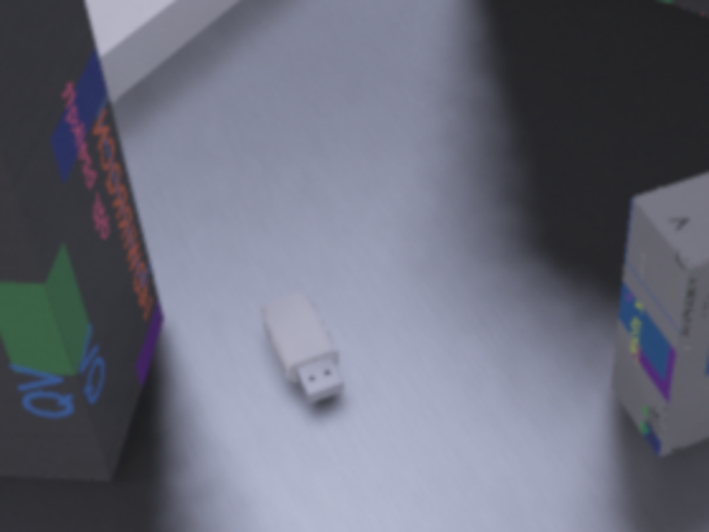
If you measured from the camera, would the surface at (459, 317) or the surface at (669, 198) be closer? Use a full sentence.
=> In the depth comparison of the surface at (459, 317) and the surface at (669, 198), the closer one is the surface at (669, 198).
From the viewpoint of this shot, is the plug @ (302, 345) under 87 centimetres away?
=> Yes
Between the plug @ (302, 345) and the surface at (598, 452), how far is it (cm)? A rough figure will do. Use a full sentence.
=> Between the surface at (598, 452) and the plug @ (302, 345), the distance is 10 centimetres.
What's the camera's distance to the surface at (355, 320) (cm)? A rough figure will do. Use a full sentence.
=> Seen from the camera, the surface at (355, 320) lies at a depth of 44 centimetres.
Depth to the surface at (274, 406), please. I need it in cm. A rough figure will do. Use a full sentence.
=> The distance from the camera to the surface at (274, 406) comes out to 41 centimetres.
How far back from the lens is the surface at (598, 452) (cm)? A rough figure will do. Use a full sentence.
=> The surface at (598, 452) appears at a camera distance of 39 centimetres.
